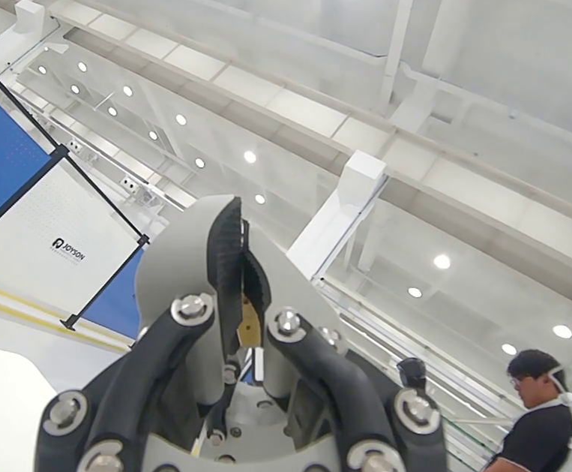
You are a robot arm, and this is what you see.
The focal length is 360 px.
> Let me check the distance from the spot at (66, 256) to the spot at (67, 202).
[1] 0.5 m [2] 1.2 m [3] 0.8 m
1
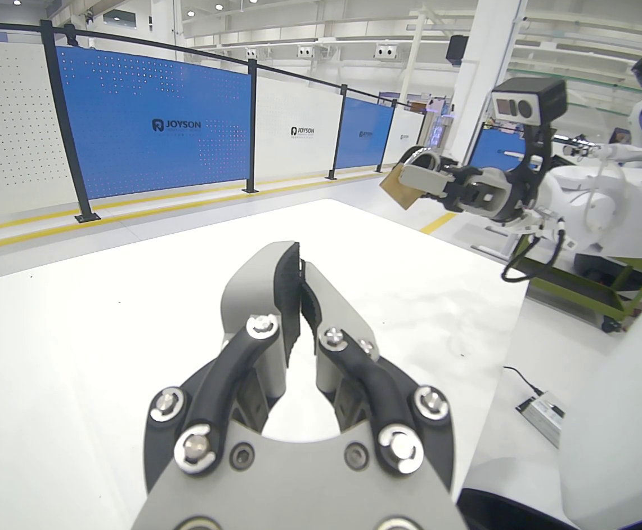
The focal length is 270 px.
> Let me check the distance from the spot at (38, 202) to the padlock at (400, 191).
[1] 2.2 m [2] 4.8 m
1
